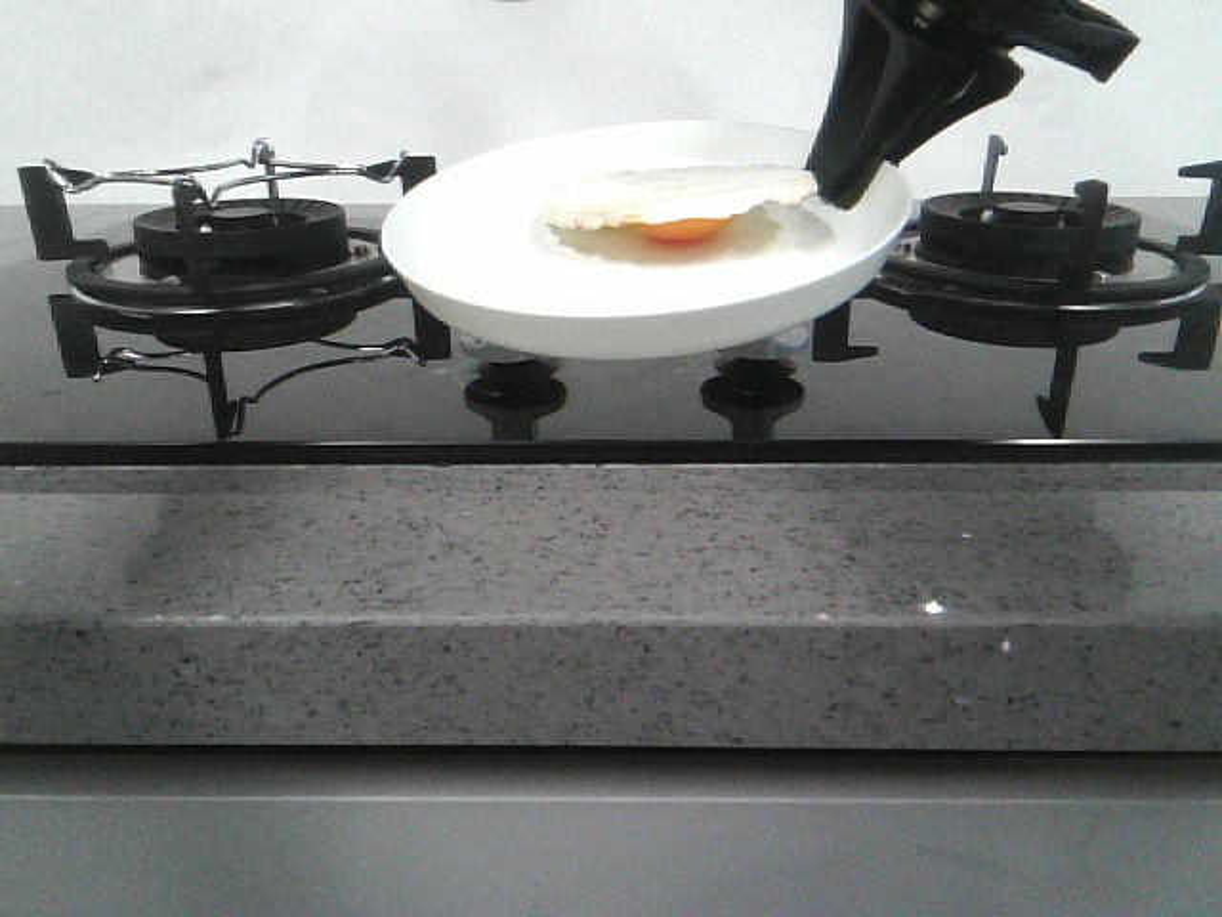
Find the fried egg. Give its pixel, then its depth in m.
(673, 205), 0.303 m
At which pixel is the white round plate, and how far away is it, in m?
(468, 226), 0.378 m
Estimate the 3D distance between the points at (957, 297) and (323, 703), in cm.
35.5
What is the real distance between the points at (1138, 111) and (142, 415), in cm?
89.6
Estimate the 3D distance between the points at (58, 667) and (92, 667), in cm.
0.9
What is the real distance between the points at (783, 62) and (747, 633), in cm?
63.3
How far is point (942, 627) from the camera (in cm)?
23.0
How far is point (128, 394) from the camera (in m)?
0.86
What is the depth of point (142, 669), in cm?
23.9
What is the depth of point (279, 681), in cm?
23.9
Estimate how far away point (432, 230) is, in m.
0.37
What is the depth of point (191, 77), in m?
0.76
